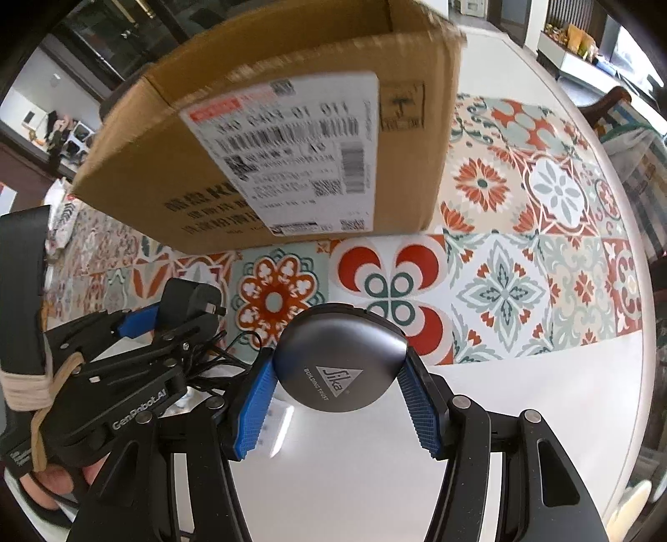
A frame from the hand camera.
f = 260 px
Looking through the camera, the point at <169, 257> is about 9.7 inches away.
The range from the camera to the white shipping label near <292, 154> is 4.0 inches.
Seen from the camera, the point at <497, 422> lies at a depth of 2.6 inches.
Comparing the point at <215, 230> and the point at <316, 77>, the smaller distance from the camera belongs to the point at <316, 77>.
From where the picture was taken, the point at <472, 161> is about 7.7 inches away.
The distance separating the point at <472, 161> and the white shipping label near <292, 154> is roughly 7.2 inches.
